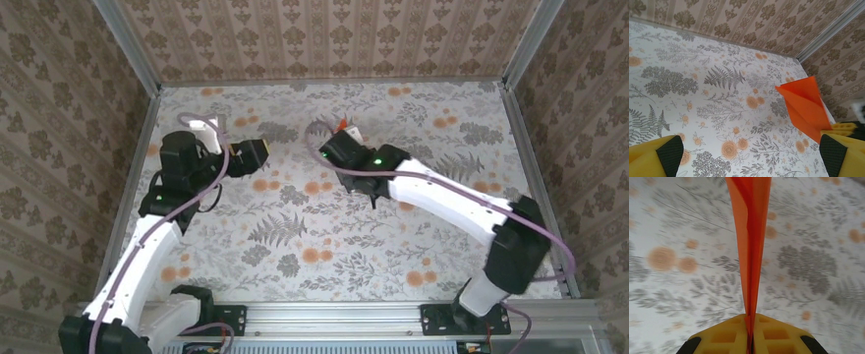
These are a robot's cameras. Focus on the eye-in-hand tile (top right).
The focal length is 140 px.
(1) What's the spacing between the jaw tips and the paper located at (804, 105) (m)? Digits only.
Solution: 0.218
